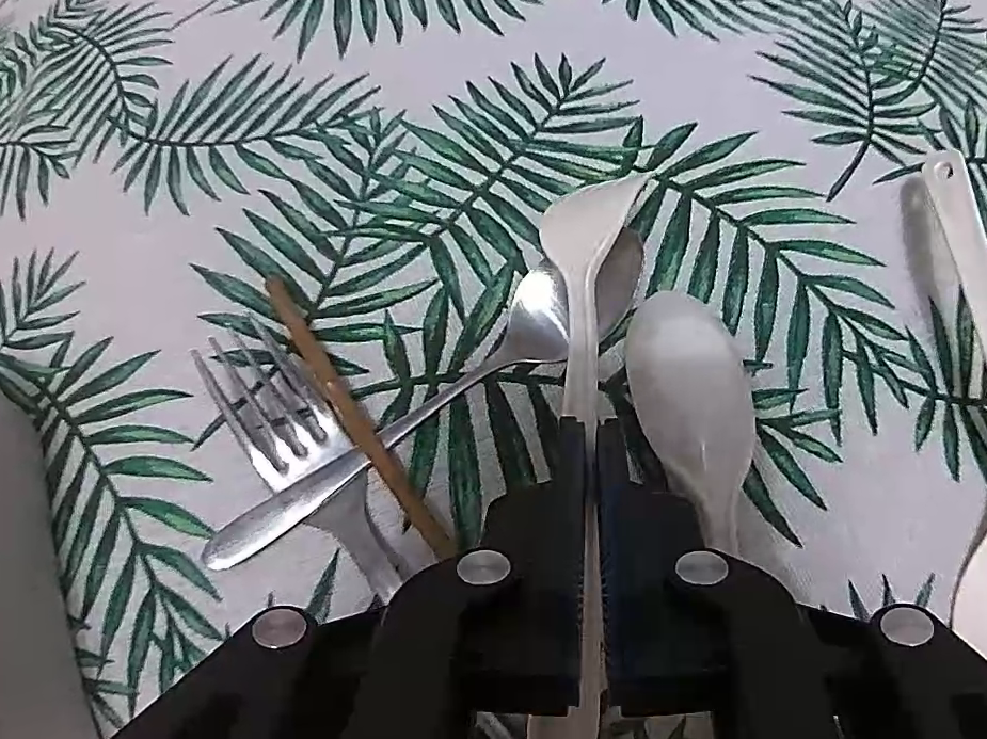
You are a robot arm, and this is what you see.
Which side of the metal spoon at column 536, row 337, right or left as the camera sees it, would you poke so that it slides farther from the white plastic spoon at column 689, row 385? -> right
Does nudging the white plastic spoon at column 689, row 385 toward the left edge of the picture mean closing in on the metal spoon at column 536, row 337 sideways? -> yes
